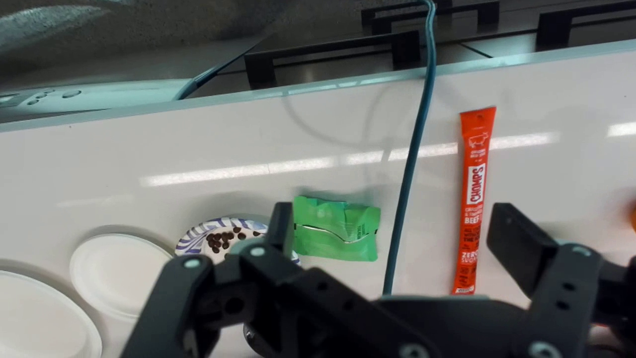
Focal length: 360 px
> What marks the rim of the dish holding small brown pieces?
A blue pattern on white
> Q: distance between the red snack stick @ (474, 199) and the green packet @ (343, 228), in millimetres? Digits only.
145
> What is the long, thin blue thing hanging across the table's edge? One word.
Cable
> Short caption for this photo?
Gripper above snacks on a white table
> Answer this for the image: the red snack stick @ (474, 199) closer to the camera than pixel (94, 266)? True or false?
true
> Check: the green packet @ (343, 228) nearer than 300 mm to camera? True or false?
false
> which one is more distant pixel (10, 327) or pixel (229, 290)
pixel (10, 327)
